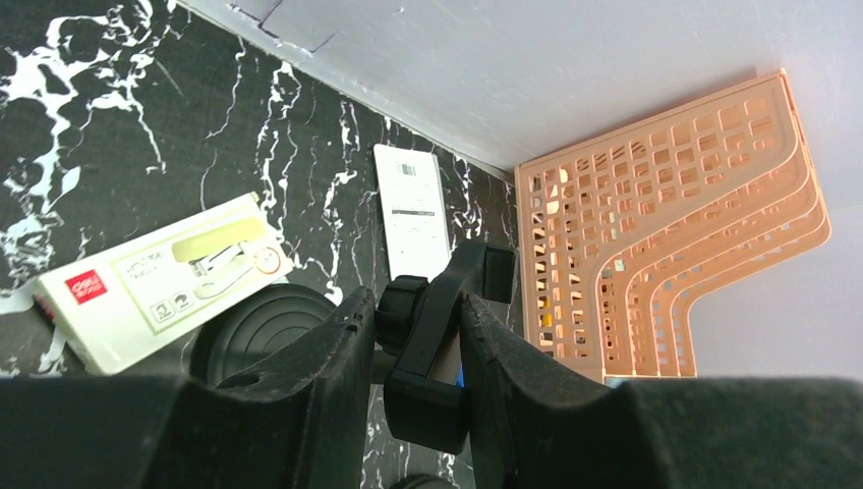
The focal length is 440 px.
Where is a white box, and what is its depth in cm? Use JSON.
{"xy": [135, 294], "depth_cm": 21.3}
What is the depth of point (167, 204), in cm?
26.5
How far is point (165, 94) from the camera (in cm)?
27.6
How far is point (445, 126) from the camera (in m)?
0.460
